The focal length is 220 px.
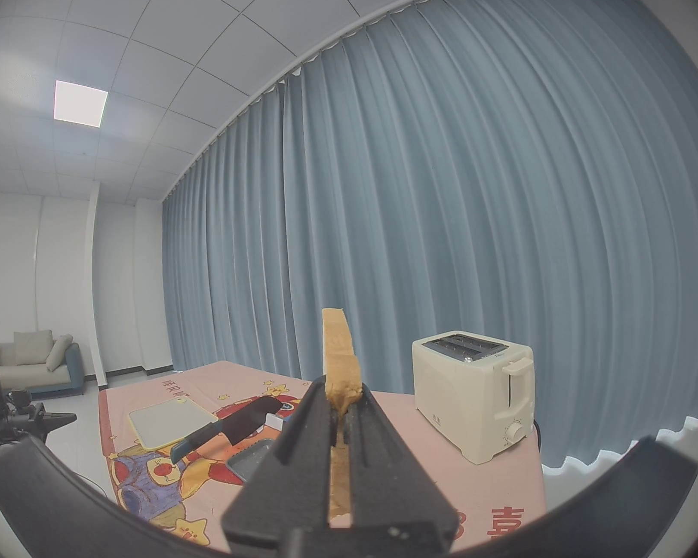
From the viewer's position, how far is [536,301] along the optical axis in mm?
754

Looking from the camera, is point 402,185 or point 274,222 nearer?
point 402,185

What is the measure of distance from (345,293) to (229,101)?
2.11 m

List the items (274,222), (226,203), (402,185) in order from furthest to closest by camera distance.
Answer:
1. (226,203)
2. (274,222)
3. (402,185)

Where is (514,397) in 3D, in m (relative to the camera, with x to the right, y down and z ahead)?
(0.238, 0.173, 0.259)

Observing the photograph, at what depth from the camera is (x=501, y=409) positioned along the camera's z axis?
254 millimetres

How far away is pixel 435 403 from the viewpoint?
0.36 metres

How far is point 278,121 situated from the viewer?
56.40 inches

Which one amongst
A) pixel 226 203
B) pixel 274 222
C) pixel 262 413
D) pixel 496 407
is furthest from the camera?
pixel 226 203

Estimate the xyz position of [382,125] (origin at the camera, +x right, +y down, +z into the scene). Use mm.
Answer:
(192, -844, 1062)

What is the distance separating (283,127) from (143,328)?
11.764ft

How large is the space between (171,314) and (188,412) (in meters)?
3.19

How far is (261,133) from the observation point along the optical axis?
153.0 cm

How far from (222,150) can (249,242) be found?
3.975 ft

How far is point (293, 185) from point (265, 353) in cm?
120.8

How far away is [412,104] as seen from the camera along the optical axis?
970mm

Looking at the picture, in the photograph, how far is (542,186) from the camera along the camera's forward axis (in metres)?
0.71

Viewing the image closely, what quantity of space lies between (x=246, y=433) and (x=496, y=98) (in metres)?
1.53

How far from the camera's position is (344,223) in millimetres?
1152

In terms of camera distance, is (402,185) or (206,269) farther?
(206,269)

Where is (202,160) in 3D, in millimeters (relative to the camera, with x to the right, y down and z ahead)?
(-1759, -1415, 2157)

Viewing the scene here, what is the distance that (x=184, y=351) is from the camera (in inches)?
99.59

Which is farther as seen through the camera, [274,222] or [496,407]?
[274,222]
